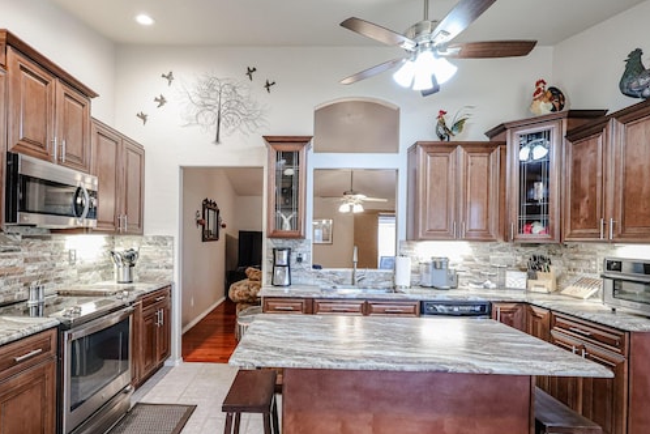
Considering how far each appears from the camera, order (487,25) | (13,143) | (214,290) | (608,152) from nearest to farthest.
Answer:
(13,143), (608,152), (487,25), (214,290)

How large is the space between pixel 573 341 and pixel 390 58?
314cm

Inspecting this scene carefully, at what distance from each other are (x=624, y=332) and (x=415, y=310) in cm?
142

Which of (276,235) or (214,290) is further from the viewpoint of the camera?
(214,290)

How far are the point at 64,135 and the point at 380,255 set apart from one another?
354cm

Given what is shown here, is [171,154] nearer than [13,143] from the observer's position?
No

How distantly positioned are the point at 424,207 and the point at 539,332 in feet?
4.74

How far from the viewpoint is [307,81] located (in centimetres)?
407

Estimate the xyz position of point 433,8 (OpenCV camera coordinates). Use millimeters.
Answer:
(922, -1793, 3365)

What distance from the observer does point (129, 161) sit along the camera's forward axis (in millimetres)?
3583

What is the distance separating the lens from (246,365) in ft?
4.47

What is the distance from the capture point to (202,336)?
4.97m

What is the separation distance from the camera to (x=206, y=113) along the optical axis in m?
3.98

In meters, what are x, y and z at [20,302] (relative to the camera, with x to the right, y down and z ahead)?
(-2.22, 0.62, 2.41)

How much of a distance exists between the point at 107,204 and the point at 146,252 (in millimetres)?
886

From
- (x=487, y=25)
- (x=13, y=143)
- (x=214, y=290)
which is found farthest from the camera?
(x=214, y=290)

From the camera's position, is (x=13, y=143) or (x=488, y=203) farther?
(x=488, y=203)

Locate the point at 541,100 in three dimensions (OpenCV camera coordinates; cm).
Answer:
(199, -107, 367)

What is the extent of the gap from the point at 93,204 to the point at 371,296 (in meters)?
2.51

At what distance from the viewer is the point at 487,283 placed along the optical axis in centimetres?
389

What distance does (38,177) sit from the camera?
7.00ft

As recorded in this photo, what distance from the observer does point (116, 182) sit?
332 cm

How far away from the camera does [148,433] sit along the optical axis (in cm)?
247
